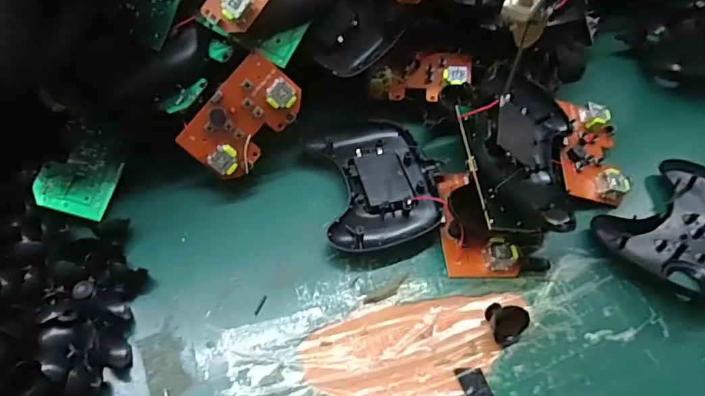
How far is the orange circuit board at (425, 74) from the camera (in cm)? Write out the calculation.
Edges: (368, 77), (472, 77)
Real span: about 9.1 cm
Span in pixels = 472 - 368 = 104 px
Focal length: about 480 px
Distance from the camera = focal length * real span / span in pixels = 480 * 9.1 / 104 = 42.0 cm
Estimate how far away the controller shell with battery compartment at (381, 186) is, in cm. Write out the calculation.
Edges: (359, 122), (392, 247)
Real span: about 10.1 cm
Span in pixels = sqrt((392 - 359)^2 + (247 - 122)^2) = 129 px
Distance from the camera = focal length * real span / span in pixels = 480 * 10.1 / 129 = 37.6 cm
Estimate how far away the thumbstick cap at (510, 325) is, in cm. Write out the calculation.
Edges: (484, 319), (530, 319)
Real span: about 2.9 cm
Span in pixels = 530 - 484 = 46 px
Distance from the camera = focal length * real span / span in pixels = 480 * 2.9 / 46 = 30.3 cm
